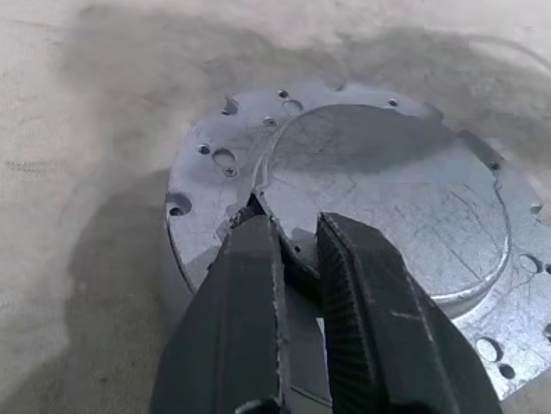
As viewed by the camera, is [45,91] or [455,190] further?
[45,91]

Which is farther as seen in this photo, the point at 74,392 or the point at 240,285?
the point at 74,392

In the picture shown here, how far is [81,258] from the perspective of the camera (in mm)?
134

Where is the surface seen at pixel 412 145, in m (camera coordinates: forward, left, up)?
(0.132, -0.033, 0.015)

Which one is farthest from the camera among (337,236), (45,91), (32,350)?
(45,91)

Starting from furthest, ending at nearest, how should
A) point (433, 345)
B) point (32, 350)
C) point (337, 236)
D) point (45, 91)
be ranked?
1. point (45, 91)
2. point (32, 350)
3. point (337, 236)
4. point (433, 345)

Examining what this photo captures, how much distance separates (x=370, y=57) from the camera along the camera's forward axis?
0.741ft

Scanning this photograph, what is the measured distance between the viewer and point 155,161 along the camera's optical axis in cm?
16.0

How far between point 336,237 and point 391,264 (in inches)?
0.54

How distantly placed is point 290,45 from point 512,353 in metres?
0.148

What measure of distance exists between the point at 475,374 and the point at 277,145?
7.1 cm

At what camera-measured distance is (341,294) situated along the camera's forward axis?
0.263 ft

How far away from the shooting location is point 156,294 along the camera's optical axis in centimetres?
13.3

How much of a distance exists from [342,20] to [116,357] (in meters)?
0.176

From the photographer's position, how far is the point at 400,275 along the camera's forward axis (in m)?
0.078

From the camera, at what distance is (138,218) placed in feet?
0.479

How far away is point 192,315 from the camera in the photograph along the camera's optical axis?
0.071 metres

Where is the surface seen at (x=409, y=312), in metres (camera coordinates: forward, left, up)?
(0.071, -0.017, -0.014)

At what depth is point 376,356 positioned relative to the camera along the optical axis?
2.56 inches

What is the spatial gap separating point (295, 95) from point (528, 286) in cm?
7.1

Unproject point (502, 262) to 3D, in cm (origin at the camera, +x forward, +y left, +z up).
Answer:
(11.6, -4.7, -1.2)

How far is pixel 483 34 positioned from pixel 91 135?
19.2 cm

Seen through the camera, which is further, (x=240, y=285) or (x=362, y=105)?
(x=362, y=105)
